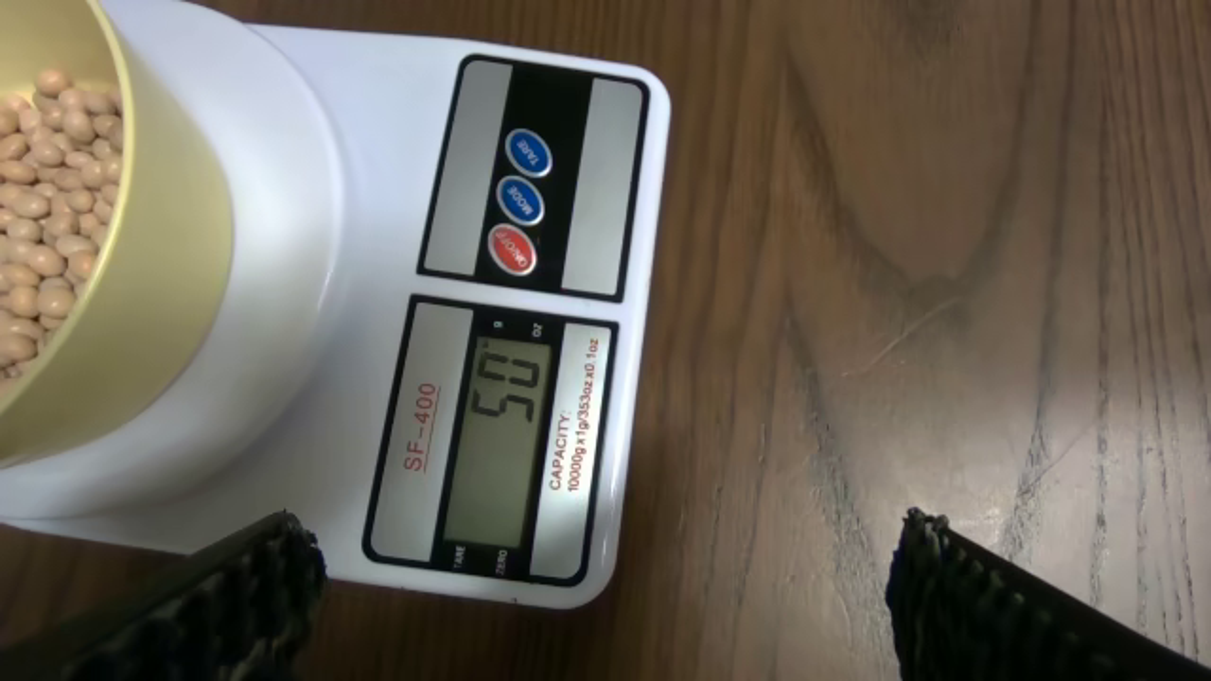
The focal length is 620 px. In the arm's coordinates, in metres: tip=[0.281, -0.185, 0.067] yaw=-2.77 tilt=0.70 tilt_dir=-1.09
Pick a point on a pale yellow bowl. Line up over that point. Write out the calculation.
Pale yellow bowl: pixel (127, 339)
Spot straight below the gripper: (631, 530)
Error right in the image ≈ -0.091 m
Error up in the image ≈ 0.037 m
Image right, in the arm's axes = (cos(yaw), sin(yaw)) = (cos(-2.77), sin(-2.77)) = (-0.932, -0.363)
Image up, in the arm's axes = (-sin(yaw), cos(yaw)) = (0.363, -0.932)
Move = error right × image right + error up × image up = -0.091 × (-0.932, -0.363) + 0.037 × (0.363, -0.932) = (0.098, -0.001) m
New position = tip + move = (0.281, -0.185) + (0.098, -0.001) = (0.379, -0.186) m
Distance to move = √(0.098² + (-0.001)²) = 0.098 m
Lined up already (within 0.02 m)? 0.098 ≥ 0.02, so no
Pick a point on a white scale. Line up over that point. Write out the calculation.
White scale: pixel (398, 403)
Spot straight below the gripper: (631, 530)
Error right in the image ≈ -0.058 m
Error up in the image ≈ 0.032 m
Image right, in the arm's axes = (cos(yaw), sin(yaw)) = (cos(-2.77), sin(-2.77)) = (-0.932, -0.363)
Image up, in the arm's axes = (-sin(yaw), cos(yaw)) = (0.363, -0.932)
Move = error right × image right + error up × image up = -0.058 × (-0.932, -0.363) + 0.032 × (0.363, -0.932) = (0.066, -0.009) m
New position = tip + move = (0.281, -0.185) + (0.066, -0.009) = (0.347, -0.194) m
Distance to move = √(0.066² + (-0.009)²) = 0.067 m
Lined up already (within 0.02 m)? 0.067 ≥ 0.02, so no
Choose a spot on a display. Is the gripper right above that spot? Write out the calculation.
Display: pixel (506, 388)
Spot straight below the gripper: (631, 530)
Error right in the image ≈ -0.031 m
Error up in the image ≈ 0.037 m
Image right, in the arm's axes = (cos(yaw), sin(yaw)) = (cos(-2.77), sin(-2.77)) = (-0.932, -0.363)
Image up, in the arm's axes = (-sin(yaw), cos(yaw)) = (0.363, -0.932)
Move = error right × image right + error up × image up = -0.031 × (-0.932, -0.363) + 0.037 × (0.363, -0.932) = (0.042, -0.023) m
New position = tip + move = (0.281, -0.185) + (0.042, -0.023) = (0.323, -0.208) m
Distance to move = √(0.042² + (-0.023)²) = 0.048 m
Lined up (within 0.02 m)? 0.048 ≥ 0.02, so no
